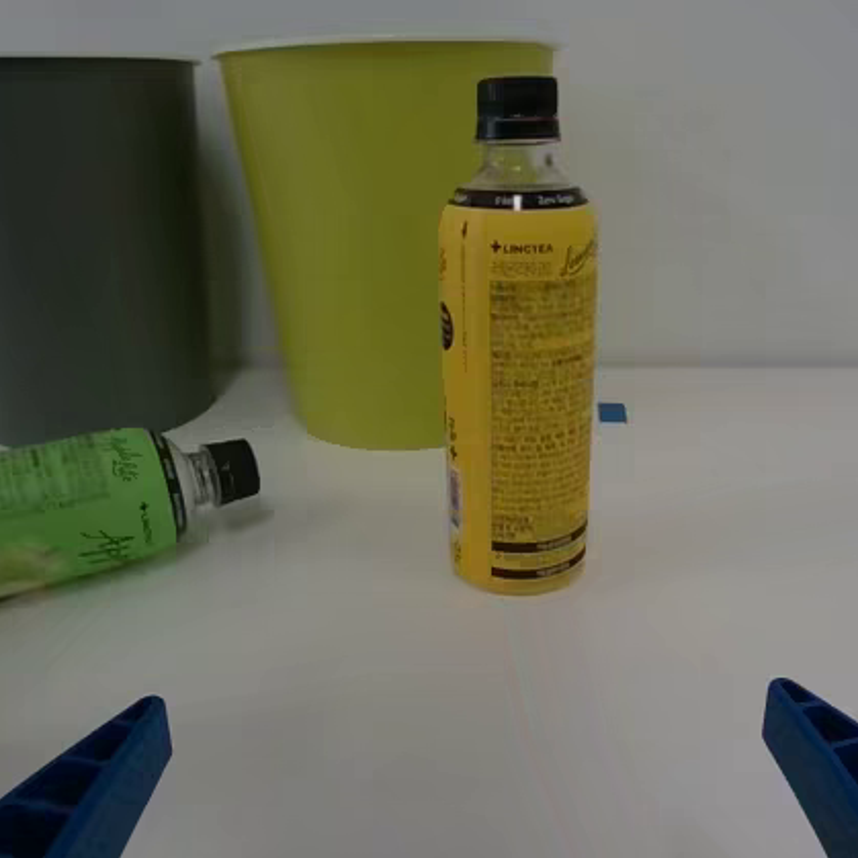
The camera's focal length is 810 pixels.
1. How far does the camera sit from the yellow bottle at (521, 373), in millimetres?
about 310 millimetres
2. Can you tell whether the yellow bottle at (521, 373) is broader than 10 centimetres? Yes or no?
no
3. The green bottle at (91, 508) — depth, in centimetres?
about 35.0 centimetres
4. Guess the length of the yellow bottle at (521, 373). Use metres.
about 0.207 metres
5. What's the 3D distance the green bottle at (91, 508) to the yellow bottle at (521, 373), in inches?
about 7.8 inches
